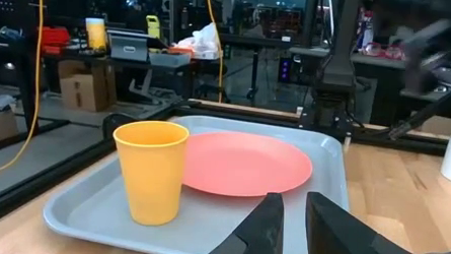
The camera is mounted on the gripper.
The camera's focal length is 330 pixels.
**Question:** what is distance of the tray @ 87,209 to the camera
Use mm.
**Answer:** The camera is 402 mm from the tray @ 87,209.

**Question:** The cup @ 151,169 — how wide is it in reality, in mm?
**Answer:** Best guess: 65 mm.

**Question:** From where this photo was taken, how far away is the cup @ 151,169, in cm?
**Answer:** Close to 35.2 cm.

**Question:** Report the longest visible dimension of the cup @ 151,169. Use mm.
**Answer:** I make the cup @ 151,169 about 123 mm.

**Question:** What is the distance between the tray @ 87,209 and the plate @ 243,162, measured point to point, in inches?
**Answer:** About 9.8 in apart.

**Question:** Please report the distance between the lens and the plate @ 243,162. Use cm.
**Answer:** Close to 56.3 cm.

